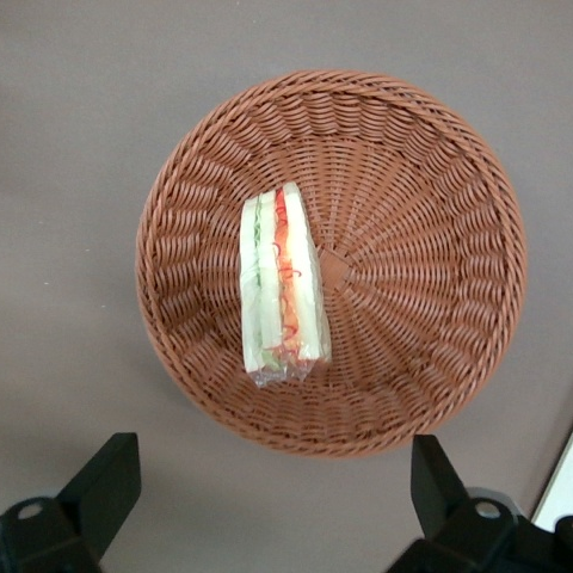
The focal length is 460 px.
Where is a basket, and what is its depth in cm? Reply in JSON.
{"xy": [410, 196], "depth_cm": 37.4}
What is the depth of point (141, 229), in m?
0.343
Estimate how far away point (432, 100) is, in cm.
32.4
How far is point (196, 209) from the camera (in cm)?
37.0
